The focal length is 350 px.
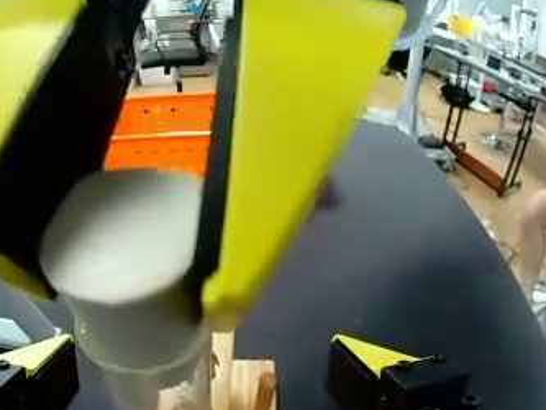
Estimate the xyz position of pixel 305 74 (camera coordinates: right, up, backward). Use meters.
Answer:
(0.008, 0.027, -0.069)

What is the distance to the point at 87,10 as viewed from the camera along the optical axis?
6.5cm

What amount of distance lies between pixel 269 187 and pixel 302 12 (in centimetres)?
4.1

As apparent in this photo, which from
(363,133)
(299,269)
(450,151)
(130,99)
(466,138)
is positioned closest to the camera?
(299,269)

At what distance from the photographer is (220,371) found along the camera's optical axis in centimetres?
16.7

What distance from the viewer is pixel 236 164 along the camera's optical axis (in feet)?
0.214

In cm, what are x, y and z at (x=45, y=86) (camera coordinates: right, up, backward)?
(-4.8, 2.7, -6.1)

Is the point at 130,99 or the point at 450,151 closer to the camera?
the point at 130,99

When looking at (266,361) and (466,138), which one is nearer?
(266,361)

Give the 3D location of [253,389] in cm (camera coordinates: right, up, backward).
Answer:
(-0.9, -13.1, -22.3)

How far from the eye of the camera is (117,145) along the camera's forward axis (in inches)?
14.72

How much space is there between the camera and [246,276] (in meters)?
0.065

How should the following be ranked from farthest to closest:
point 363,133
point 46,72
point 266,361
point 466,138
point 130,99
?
point 466,138, point 363,133, point 130,99, point 266,361, point 46,72

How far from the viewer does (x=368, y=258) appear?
0.364 m

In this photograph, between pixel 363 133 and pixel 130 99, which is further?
pixel 363 133

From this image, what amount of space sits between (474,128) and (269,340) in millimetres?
3558

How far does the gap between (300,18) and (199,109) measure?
18.36 inches

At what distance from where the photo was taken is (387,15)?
0.075 metres

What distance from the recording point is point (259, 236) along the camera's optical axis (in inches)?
2.58

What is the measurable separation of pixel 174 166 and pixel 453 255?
0.352 meters

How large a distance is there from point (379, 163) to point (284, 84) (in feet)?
1.656

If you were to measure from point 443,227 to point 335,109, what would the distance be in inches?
16.11

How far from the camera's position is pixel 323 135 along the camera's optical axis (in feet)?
0.228
